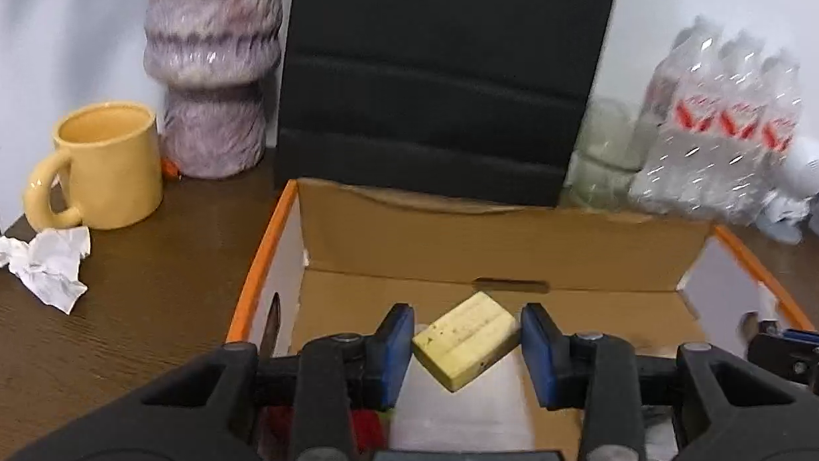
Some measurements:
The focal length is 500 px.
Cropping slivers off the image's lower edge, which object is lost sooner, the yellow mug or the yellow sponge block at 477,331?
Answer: The yellow sponge block.
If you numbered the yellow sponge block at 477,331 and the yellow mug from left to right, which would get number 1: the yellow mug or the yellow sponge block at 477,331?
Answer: The yellow mug.
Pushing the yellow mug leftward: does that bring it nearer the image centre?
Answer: No.
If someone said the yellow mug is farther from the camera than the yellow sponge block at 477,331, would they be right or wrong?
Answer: Right.
